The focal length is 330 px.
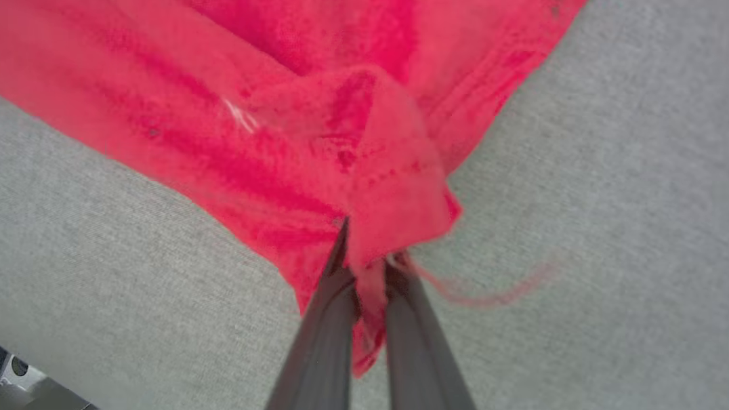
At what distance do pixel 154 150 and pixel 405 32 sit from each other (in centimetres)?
11.8

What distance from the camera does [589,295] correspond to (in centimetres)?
13.9

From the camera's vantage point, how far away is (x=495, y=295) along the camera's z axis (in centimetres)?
14.0

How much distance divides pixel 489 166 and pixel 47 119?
0.641 feet

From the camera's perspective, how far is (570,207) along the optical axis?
0.137m

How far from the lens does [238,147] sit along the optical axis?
141mm

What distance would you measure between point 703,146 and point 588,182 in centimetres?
5.5

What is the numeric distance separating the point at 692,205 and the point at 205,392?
23.6 centimetres

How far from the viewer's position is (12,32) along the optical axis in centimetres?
13.9

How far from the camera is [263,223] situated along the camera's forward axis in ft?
0.459

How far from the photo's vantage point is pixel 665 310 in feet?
0.457

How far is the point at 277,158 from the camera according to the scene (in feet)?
0.460

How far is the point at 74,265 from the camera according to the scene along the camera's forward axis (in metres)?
0.152

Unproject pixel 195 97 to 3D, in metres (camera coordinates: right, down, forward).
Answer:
(-0.073, -0.047, 0.140)

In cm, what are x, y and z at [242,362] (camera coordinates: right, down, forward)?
(-5.6, 7.3, 15.1)

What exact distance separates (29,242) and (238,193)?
0.113 metres

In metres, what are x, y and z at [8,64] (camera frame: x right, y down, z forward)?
(-0.162, -0.064, 0.139)

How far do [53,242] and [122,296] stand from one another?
43 mm
